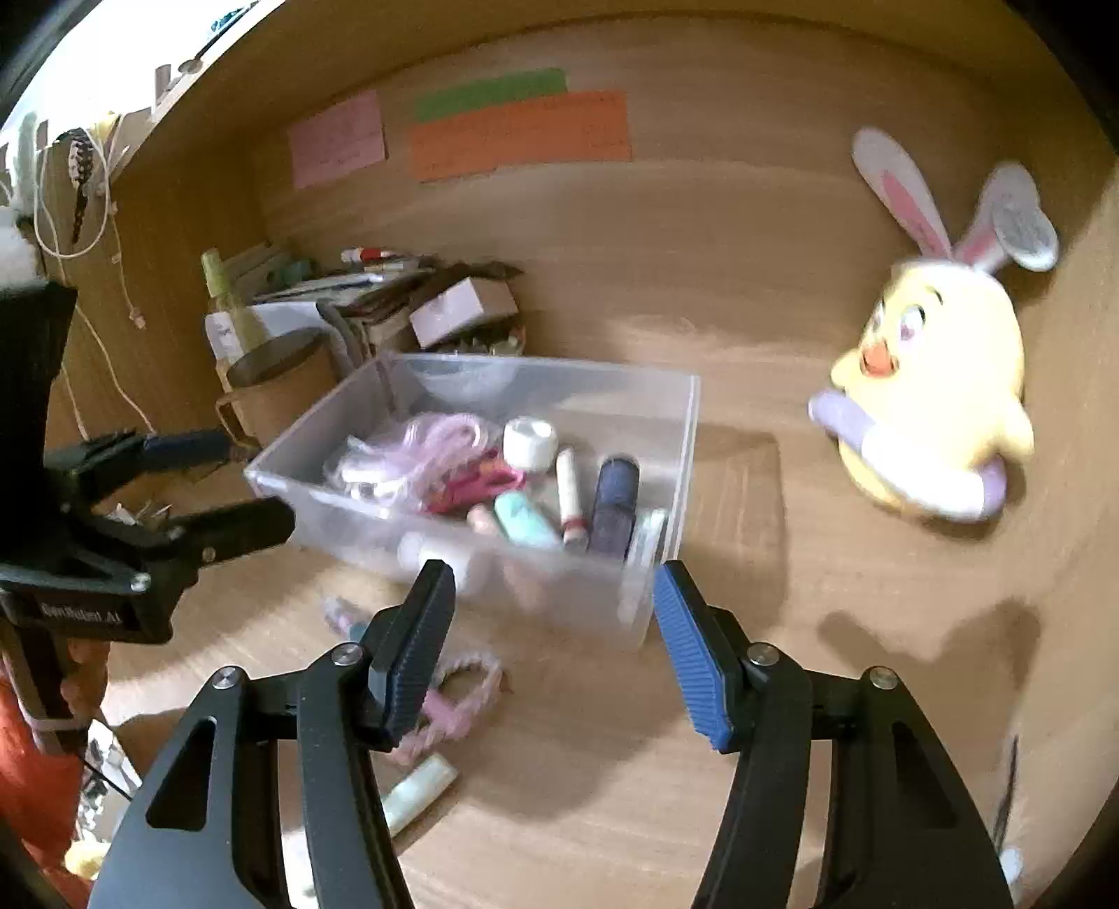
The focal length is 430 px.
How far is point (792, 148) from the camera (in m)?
0.225
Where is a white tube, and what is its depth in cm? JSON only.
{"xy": [568, 493], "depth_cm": 27.3}
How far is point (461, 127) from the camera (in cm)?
29.8
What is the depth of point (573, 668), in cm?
20.1
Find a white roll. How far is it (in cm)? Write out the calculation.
Position in the image: (529, 442)
Endpoints: (502, 440), (557, 451)
Span in the image = √((557 − 502)² + (451 − 440)²) = 56 px
Actual span ≈ 4.0 cm
Distance from the camera = focal length × actual span / span in the image = 430 × 4.0 / 56 = 30.7 cm
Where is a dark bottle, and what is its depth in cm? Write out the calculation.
Position in the image: (616, 504)
Endpoints: (593, 503), (635, 511)
Span in the image = √((635 − 593)² + (511 − 503)²) = 43 px
Actual span ≈ 2.5 cm
Distance from the camera = focal length × actual span / span in the image = 430 × 2.5 / 43 = 25.0 cm
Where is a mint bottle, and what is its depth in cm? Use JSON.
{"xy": [525, 525], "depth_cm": 25.9}
